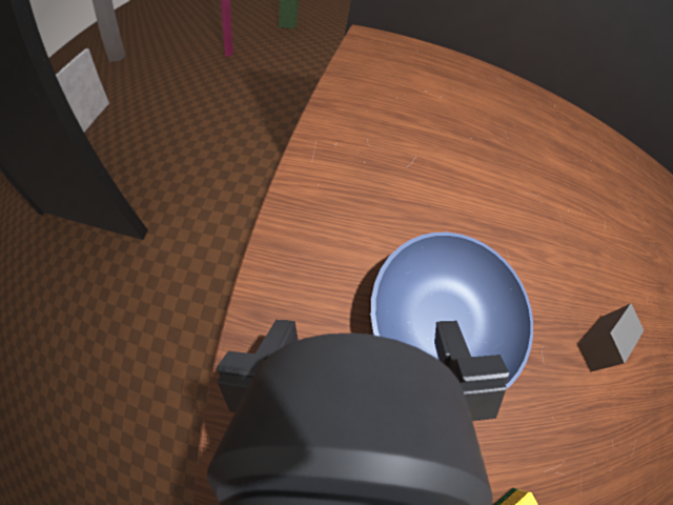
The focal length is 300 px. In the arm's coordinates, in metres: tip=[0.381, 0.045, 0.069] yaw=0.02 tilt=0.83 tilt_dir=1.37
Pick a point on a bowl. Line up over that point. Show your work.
Bowl: at (453, 293)
Spot straight below the gripper: (350, 350)
Error right in the picture ≈ 0.082 m
Error up in the picture ≈ 0.048 m
Picture right, in the arm's axes = (cos(yaw), sin(yaw)) = (cos(0.02), sin(0.02)) = (1.000, 0.020)
Picture up, in the arm's axes = (-sin(yaw), cos(yaw)) = (-0.020, 1.000)
Move = error right × picture right + error up × picture up = 0.082 × (1.000, 0.020) + 0.048 × (-0.020, 1.000) = (0.081, 0.050) m
Goal = tip + move = (0.381, 0.045) + (0.081, 0.050) = (0.462, 0.095) m
Distance to move = √(0.081² + 0.050²) = 0.095 m
Lined up before the move (within 0.02 m)? 0.095 ≥ 0.02, so no
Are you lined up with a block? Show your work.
Block: at (612, 339)
Spot straight below the gripper: (350, 350)
Error right in the picture ≈ 0.230 m
Error up in the picture ≈ -0.007 m, ignoring height (the point only appears above the landing spot because of the viewpoint)
Picture right, in the arm's axes = (cos(yaw), sin(yaw)) = (cos(0.02), sin(0.02)) = (1.000, 0.020)
Picture up, in the arm's axes = (-sin(yaw), cos(yaw)) = (-0.020, 1.000)
Move = error right × picture right + error up × picture up = 0.230 × (1.000, 0.020) + (-0.007) × (-0.020, 1.000) = (0.230, -0.002) m
Goal = tip + move = (0.381, 0.045) + (0.230, -0.002) = (0.611, 0.043) m
Distance to move = √(0.230² + (-0.002)²) = 0.230 m
Lined up (within 0.02 m)? 0.230 ≥ 0.02, so no
